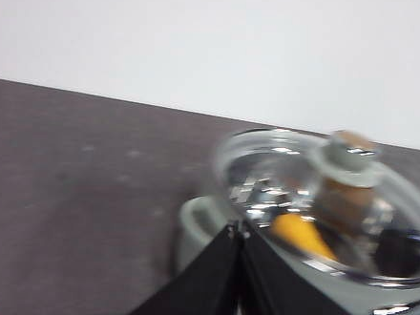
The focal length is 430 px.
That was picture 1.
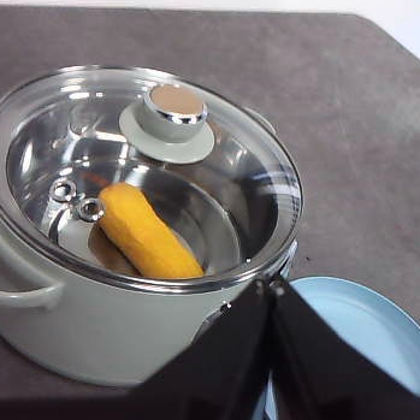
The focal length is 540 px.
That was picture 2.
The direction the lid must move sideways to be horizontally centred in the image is right.
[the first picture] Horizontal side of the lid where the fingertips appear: left
